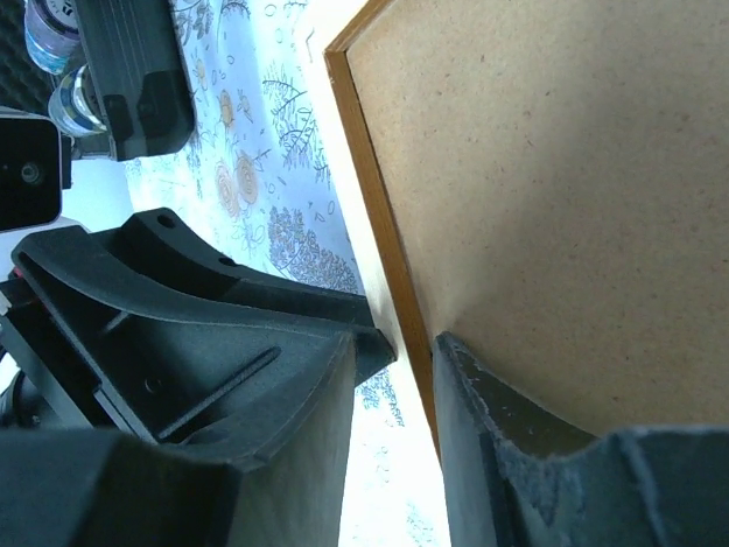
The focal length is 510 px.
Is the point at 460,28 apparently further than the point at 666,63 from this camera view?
Yes

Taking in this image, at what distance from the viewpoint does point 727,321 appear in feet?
0.268

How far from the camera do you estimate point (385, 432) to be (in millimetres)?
224

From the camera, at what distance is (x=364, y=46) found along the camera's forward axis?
0.143 m

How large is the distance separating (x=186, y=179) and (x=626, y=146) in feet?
1.175

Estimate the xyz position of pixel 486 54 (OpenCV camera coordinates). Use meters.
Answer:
(0.026, -0.047, 0.107)

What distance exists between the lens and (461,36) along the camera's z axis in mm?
112

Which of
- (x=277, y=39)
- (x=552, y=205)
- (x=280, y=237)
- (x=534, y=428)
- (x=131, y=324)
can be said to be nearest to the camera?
(x=534, y=428)

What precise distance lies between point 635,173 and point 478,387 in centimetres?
4.8

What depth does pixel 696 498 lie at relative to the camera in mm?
29

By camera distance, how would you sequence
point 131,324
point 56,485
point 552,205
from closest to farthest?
point 56,485, point 552,205, point 131,324

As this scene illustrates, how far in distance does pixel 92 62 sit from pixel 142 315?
0.204 metres

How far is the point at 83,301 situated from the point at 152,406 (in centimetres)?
4.1

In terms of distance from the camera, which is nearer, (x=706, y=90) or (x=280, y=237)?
(x=706, y=90)

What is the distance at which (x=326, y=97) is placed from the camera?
153 millimetres

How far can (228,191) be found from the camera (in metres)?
0.314

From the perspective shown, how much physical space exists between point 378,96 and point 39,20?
28.0 centimetres

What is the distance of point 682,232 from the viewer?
3.29 inches

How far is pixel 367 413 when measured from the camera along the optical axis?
0.234 meters

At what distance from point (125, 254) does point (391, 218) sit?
11.2 cm

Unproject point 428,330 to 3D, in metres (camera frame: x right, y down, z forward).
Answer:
(0.020, 0.018, 0.155)

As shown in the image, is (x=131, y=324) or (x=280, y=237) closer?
(x=131, y=324)

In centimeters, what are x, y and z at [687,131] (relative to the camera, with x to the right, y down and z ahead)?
(5.3, -2.3, 7.8)
